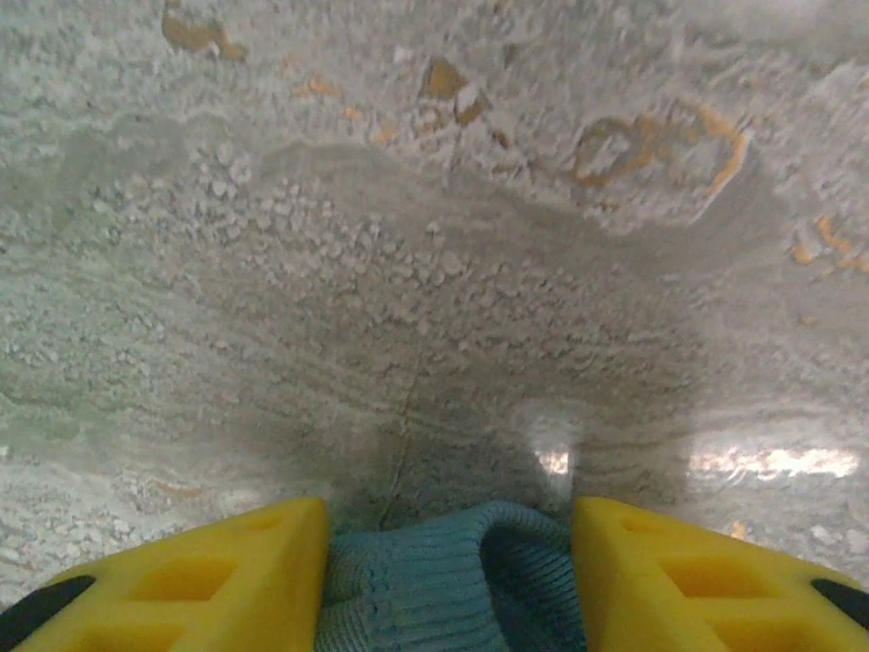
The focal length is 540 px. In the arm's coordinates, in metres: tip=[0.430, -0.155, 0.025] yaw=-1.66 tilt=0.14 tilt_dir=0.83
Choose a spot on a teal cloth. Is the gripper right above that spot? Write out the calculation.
Teal cloth: pixel (478, 577)
Where the gripper would land: (448, 527)
Gap right in the picture ≈ 0.006 m
Gap up in the picture ≈ 0.000 m
Picture right, in the arm's axes = (cos(yaw), sin(yaw)) = (cos(-1.66), sin(-1.66)) = (-0.089, -0.996)
Picture up, in the arm's axes = (-sin(yaw), cos(yaw)) = (0.996, -0.089)
Move = gap right × picture right + gap up × picture up = 0.006 × (-0.089, -0.996) + 0.000 × (0.996, -0.089) = (-0.001, -0.006) m
Target = tip + move = (0.430, -0.155) + (-0.001, -0.006) = (0.429, -0.161) m
Length of the move = √((-0.001)² + (-0.006)²) = 0.006 m
Lined up (within 0.02 m)? 0.006 < 0.02, so yes
